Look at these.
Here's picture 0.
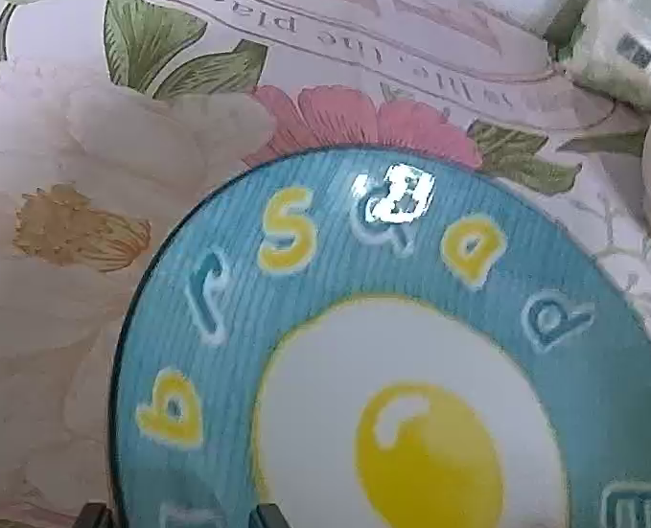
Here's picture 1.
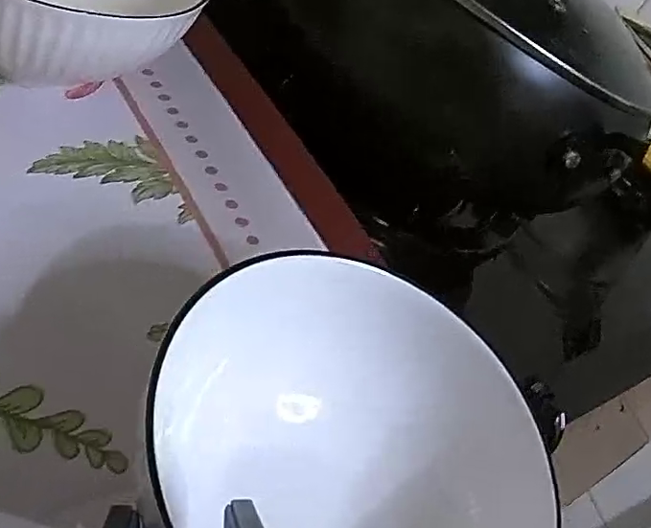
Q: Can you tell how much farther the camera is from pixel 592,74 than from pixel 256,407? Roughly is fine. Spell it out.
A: one hundred thirty-eight millimetres
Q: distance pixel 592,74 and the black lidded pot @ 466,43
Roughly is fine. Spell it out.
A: sixty-eight millimetres
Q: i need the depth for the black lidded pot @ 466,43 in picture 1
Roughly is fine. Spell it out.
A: three hundred fifteen millimetres
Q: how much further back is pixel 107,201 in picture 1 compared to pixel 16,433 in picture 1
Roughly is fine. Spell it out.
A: seventy-four millimetres
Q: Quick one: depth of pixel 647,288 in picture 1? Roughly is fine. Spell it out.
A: five hundred ninety millimetres
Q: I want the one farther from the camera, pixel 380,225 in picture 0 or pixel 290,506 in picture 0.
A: pixel 380,225 in picture 0
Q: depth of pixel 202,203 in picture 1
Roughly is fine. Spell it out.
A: two hundred eighty-seven millimetres
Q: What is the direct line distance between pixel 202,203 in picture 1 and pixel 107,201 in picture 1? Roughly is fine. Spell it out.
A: forty-one millimetres
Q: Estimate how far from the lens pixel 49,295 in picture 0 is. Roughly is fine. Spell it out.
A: two hundred thirteen millimetres
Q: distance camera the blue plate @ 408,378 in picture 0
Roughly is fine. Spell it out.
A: two hundred sixteen millimetres
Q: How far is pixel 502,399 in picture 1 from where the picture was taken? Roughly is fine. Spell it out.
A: two hundred four millimetres
